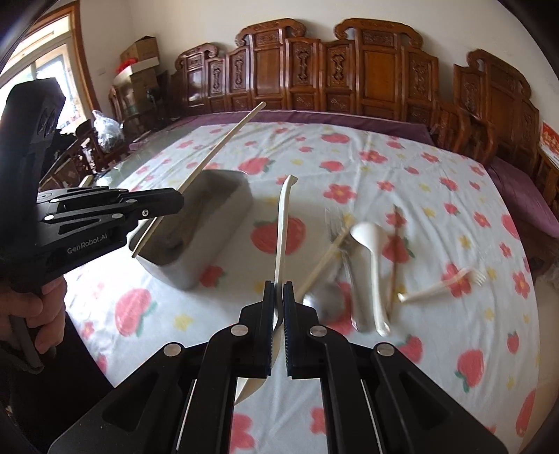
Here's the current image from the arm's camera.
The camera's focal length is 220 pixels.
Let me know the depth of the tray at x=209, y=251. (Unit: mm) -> 278 millimeters.
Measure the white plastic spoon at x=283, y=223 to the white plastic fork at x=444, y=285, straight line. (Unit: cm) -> 23.6 centimeters.
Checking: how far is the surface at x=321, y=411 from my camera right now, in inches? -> 5.8 inches.
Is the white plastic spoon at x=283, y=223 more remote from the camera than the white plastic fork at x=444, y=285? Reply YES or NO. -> NO.
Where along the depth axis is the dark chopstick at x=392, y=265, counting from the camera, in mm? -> 249 millimeters.
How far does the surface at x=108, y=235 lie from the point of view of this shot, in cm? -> 9.2 centimeters.
